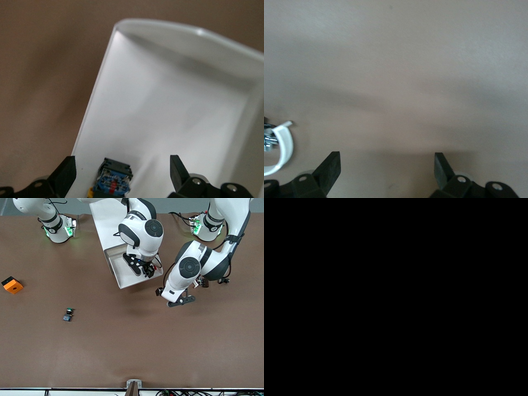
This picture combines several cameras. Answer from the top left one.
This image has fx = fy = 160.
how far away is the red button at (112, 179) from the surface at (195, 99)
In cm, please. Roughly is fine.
Straight line: 14 centimetres.
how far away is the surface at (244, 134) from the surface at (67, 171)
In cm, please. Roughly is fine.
Straight line: 22 centimetres.
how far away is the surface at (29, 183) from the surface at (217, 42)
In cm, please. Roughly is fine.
Straight line: 41 centimetres.
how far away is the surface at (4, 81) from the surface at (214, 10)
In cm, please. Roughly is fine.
Straight line: 45 centimetres.
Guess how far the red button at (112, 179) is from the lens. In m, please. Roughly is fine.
It's 0.18 metres away.
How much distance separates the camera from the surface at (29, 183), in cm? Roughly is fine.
Somewhere near 33 centimetres.
